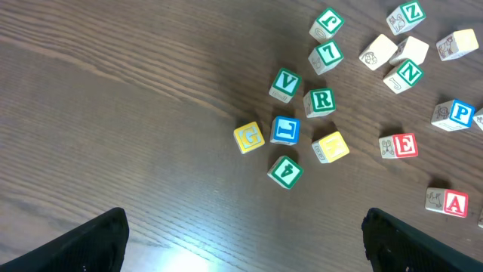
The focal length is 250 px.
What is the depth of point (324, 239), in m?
0.319
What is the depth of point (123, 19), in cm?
34.9
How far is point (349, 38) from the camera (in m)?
0.360
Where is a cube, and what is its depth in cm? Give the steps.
Pixel: (451, 119)
Endpoints: (448, 131), (458, 100)
Size in pixels = √((458 − 448)² + (131 − 100)²) = 33 px
Actual size ≈ 4.5 cm
Depth = focal length × actual size ÷ size in pixels = 250 × 4.5 ÷ 33 = 34.1 cm
